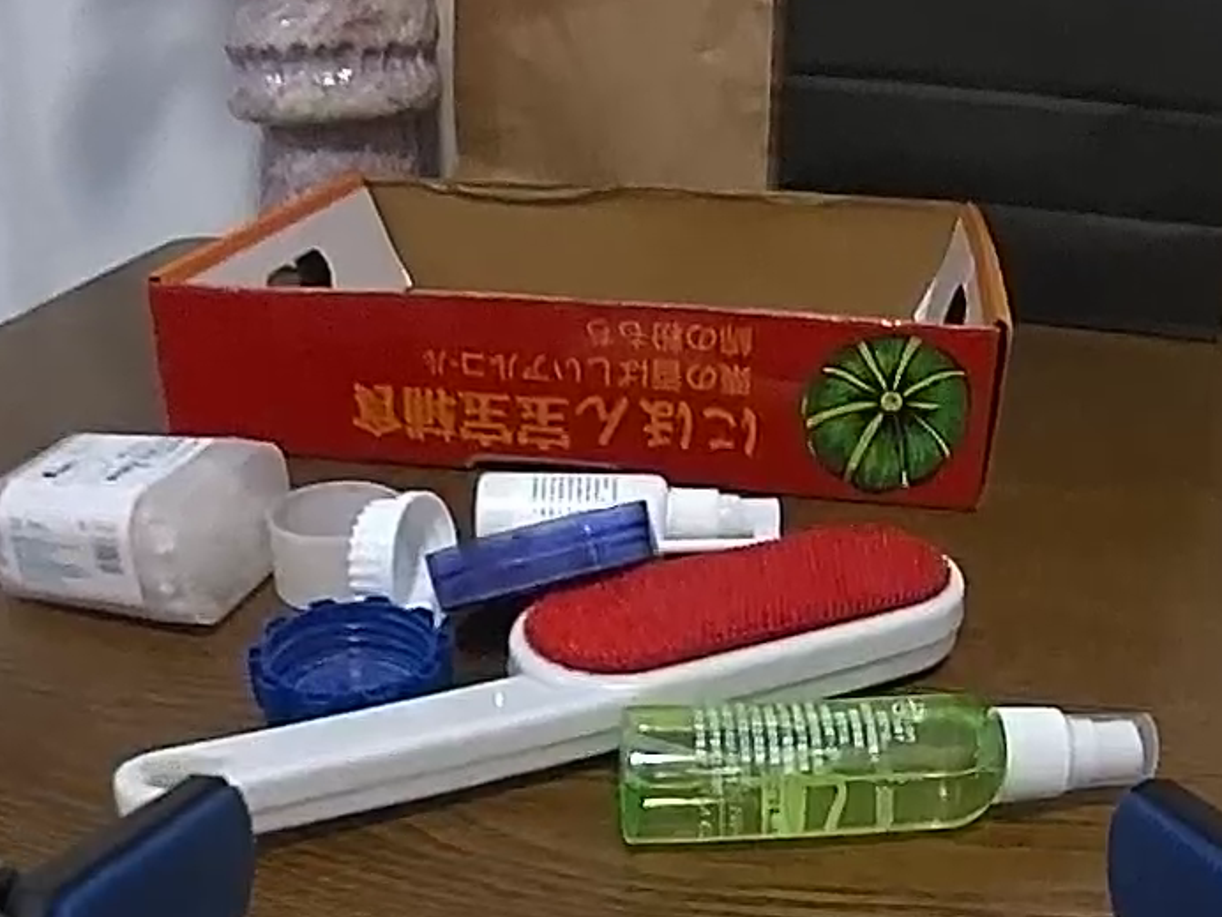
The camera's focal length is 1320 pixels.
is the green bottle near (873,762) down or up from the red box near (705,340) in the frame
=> down
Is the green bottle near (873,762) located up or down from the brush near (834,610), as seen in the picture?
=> down
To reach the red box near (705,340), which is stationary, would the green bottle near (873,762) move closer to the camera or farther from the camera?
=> farther
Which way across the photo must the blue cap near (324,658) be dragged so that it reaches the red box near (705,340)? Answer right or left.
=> right
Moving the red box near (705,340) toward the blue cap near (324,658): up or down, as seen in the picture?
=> down
